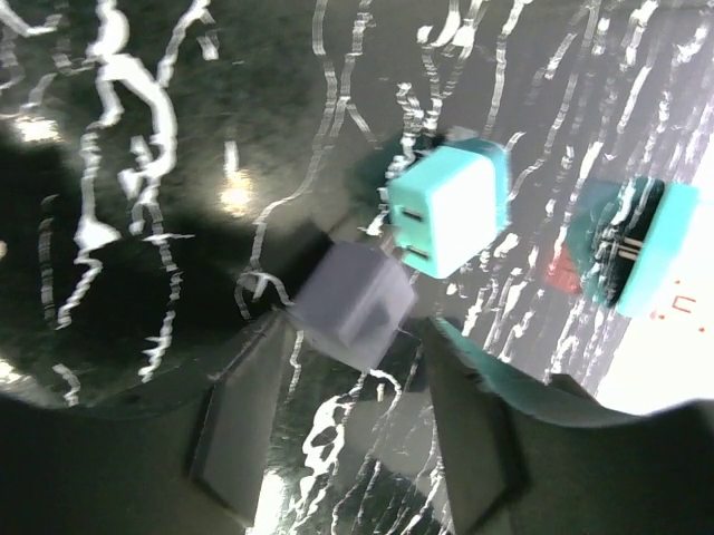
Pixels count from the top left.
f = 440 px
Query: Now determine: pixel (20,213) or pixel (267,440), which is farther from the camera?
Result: Pixel (267,440).
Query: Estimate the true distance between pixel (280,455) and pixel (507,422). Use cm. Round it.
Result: 14 cm.
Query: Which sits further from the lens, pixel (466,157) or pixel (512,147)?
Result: Pixel (512,147).
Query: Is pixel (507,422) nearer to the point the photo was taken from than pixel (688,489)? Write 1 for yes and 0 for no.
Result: 0
